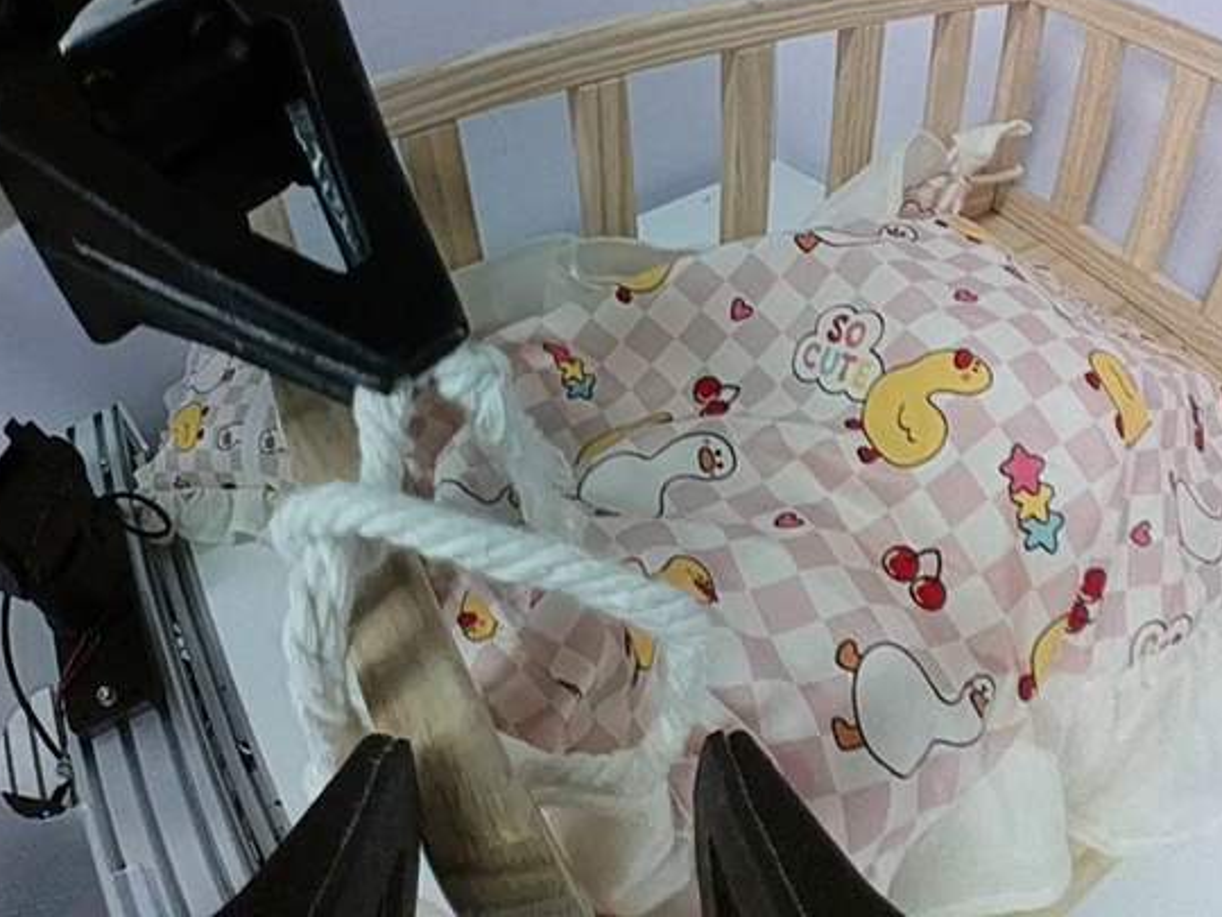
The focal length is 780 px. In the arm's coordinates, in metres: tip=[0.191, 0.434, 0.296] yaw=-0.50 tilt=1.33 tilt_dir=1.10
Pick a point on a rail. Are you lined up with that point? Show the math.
Rail: at (433, 714)
Going straight down, the gripper lands at: (562, 784)
Offset right in the image ≈ -0.018 m
Offset up in the image ≈ 0.010 m
Image right, in the arm's axes = (cos(yaw), sin(yaw)) = (cos(-0.50), sin(-0.50)) = (0.878, -0.479)
Image up, in the arm's axes = (-sin(yaw), cos(yaw)) = (0.479, 0.878)
Move = offset right * image right + offset up * image up = -0.018 * (0.878, -0.479) + 0.010 * (0.479, 0.878) = (-0.011, 0.017) m
Target = tip + move = (0.191, 0.434) + (-0.011, 0.017) = (0.180, 0.451) m
Length of the move = sqrt((-0.011)^2 + 0.017^2) = 0.02025 m
Lined up (within 0.02 m)? 0.02025 >= 0.02, so no
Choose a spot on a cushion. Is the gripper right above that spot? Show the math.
Cushion: at (876, 508)
Going straight down, the gripper lands at: (562, 784)
Offset right in the image ≈ 0.093 m
Offset up in the image ≈ 0.113 m
Image right, in the arm's axes = (cos(yaw), sin(yaw)) = (cos(-0.50), sin(-0.50)) = (0.878, -0.479)
Image up, in the arm's axes = (-sin(yaw), cos(yaw)) = (0.479, 0.878)
Move = offset right * image right + offset up * image up = 0.093 * (0.878, -0.479) + 0.113 * (0.479, 0.878) = (0.136, 0.055) m
Target = tip + move = (0.191, 0.434) + (0.136, 0.055) = (0.327, 0.489) m
Length of the move = sqrt(0.136^2 + 0.055^2) = 0.147 m
Lined up (within 0.02 m)? 0.147 >= 0.02, so no
